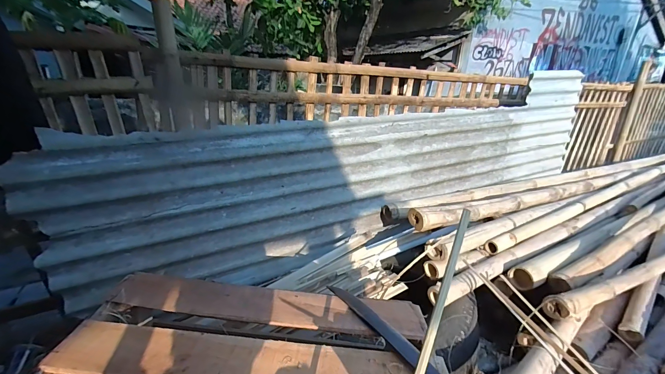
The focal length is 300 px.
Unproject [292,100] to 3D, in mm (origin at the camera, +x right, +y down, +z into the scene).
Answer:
(-159, -340, 1193)

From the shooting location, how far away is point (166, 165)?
0.882 metres

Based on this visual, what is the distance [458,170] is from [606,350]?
0.827 meters

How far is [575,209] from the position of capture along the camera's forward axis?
1.267 meters

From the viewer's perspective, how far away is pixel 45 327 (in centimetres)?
102.8

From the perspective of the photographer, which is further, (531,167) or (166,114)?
(531,167)

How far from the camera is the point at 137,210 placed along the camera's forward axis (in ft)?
2.843

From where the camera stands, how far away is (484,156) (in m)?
1.483

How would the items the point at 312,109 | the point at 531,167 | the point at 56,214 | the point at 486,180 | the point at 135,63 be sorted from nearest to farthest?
the point at 56,214 → the point at 135,63 → the point at 312,109 → the point at 486,180 → the point at 531,167

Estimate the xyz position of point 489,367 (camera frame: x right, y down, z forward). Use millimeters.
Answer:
(429, 496, 831)

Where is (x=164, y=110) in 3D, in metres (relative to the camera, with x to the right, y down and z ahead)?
(-0.561, -0.255, 1.005)

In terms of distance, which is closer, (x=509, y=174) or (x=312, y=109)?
(x=312, y=109)

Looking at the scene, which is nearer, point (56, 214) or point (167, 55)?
point (56, 214)

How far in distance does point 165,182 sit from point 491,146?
141.5cm

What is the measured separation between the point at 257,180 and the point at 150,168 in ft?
1.021

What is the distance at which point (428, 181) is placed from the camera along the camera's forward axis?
1.352 meters

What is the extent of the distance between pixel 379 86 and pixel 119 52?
0.947 m

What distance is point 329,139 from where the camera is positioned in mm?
1093

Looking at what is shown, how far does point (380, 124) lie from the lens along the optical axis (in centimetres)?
118.6

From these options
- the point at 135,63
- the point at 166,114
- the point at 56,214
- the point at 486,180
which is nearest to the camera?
the point at 56,214

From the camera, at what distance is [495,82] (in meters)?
1.643

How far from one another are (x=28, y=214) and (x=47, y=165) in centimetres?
13.1

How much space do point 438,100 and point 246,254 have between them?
3.780 feet
